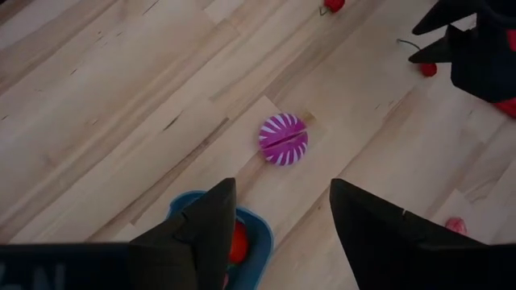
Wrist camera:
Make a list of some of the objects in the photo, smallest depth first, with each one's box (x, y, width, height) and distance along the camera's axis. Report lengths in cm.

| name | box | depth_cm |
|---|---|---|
| blue bowl | [167, 191, 106, 99] | 26.1 |
| purple striped toy | [259, 114, 49, 52] | 27.5 |

